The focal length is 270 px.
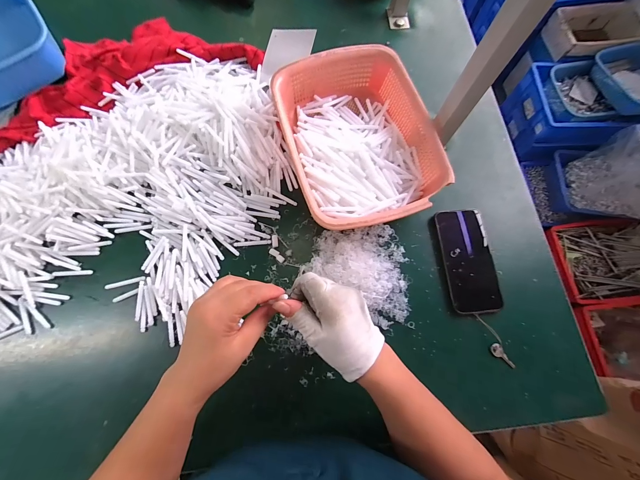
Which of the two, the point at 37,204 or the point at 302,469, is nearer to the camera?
the point at 302,469

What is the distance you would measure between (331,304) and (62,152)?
0.494m

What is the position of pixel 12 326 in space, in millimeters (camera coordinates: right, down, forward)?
(-447, 125, 395)

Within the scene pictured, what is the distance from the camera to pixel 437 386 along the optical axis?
0.380 m

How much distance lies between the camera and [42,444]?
35.5 cm

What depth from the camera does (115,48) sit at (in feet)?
1.664

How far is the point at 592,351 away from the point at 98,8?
1.762 meters

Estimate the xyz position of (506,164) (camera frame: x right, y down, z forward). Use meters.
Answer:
(0.321, -0.131, 0.466)

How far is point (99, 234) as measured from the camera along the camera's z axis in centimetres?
43.0

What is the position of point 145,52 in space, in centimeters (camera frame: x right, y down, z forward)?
(-32.5, -34.9, 50.6)

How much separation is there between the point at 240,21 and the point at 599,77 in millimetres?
1221

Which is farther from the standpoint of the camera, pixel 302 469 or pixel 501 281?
pixel 501 281

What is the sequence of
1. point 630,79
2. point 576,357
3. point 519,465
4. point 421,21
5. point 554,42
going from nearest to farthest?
point 576,357, point 421,21, point 519,465, point 630,79, point 554,42

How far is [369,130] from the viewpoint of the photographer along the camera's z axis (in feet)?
1.529

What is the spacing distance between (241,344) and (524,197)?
0.475m

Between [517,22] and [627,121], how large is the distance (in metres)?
1.084

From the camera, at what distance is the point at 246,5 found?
0.569m

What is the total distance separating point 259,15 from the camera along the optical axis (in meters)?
0.587

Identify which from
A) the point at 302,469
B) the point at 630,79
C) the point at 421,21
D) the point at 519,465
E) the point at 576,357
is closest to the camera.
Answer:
the point at 302,469

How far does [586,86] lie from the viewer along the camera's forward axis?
100.8 centimetres

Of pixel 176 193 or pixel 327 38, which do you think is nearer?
pixel 176 193

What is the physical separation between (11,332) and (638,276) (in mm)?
1579

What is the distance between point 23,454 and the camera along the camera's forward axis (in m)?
0.352
